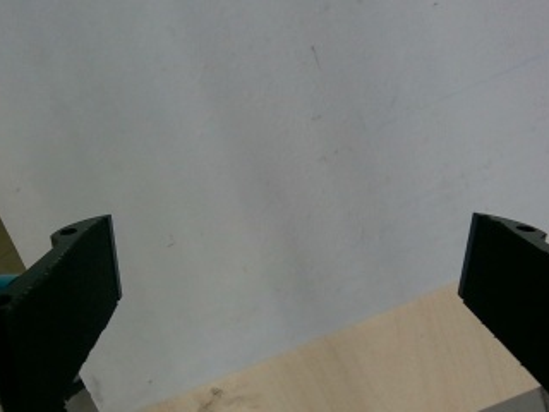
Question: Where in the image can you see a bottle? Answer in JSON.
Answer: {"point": null}

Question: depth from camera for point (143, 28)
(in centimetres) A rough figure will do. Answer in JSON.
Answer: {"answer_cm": 23}

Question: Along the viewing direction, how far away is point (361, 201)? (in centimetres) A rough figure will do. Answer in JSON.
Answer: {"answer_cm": 26}

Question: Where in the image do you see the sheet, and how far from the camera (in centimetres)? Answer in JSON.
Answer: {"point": [271, 155], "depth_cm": 25}

